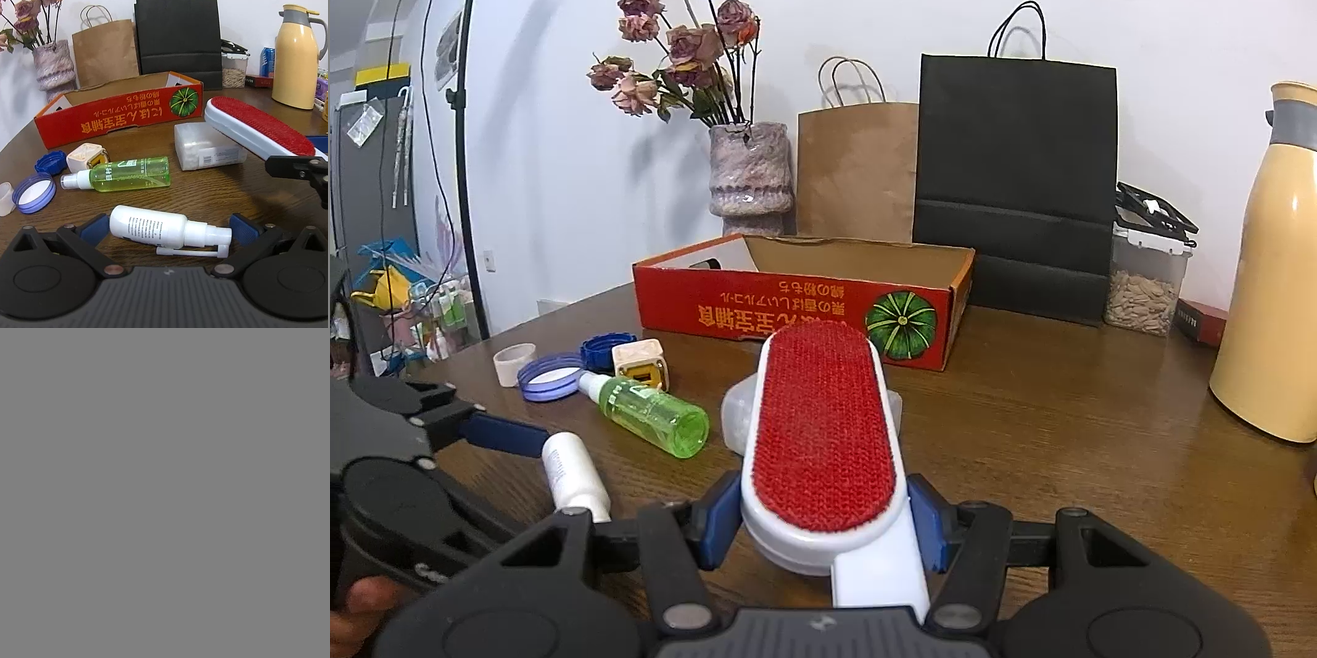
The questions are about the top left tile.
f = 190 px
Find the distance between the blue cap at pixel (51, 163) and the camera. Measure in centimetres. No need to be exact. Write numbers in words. twenty-five centimetres
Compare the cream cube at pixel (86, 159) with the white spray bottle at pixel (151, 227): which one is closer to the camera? the white spray bottle
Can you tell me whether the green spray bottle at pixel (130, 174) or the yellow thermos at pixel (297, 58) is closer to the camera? the green spray bottle
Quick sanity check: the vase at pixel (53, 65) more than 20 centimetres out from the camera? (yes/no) yes
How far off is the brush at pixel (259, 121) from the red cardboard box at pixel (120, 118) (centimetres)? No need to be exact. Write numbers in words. twenty-five centimetres
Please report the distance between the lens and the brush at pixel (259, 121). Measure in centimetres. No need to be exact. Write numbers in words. sixteen centimetres
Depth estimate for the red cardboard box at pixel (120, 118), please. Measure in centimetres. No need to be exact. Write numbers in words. thirty-three centimetres
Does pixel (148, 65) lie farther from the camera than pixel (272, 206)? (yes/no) yes
